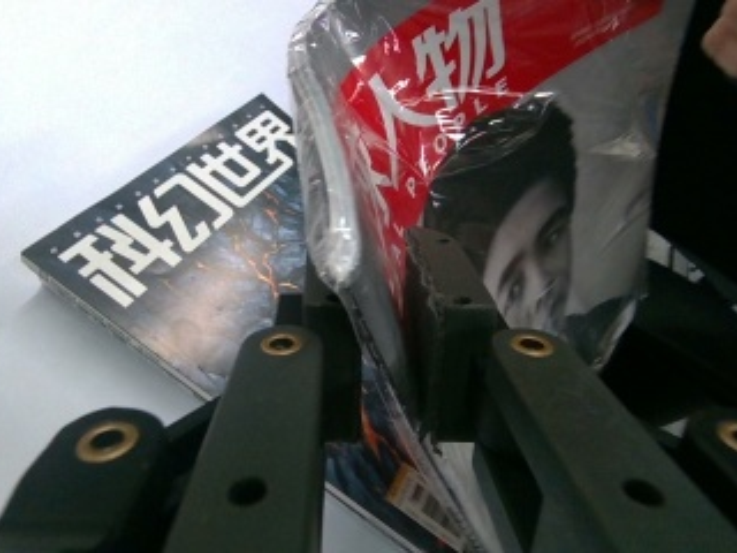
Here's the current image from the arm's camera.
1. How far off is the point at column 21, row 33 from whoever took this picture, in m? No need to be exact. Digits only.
0.33
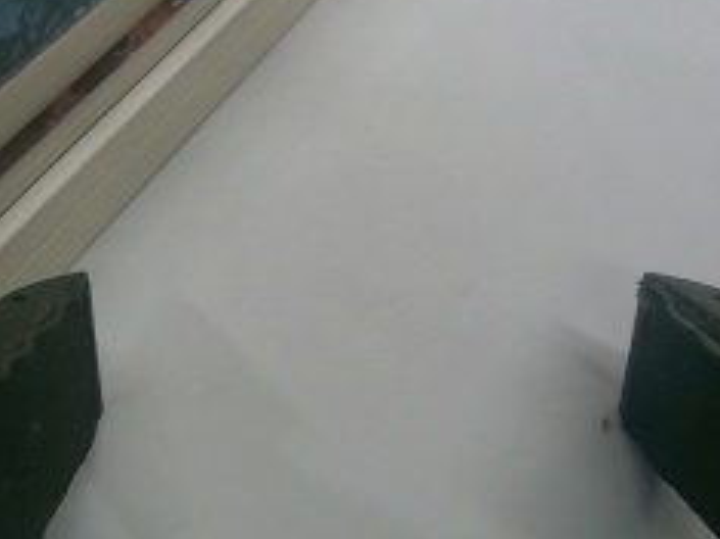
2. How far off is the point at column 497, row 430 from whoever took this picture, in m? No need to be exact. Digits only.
0.10
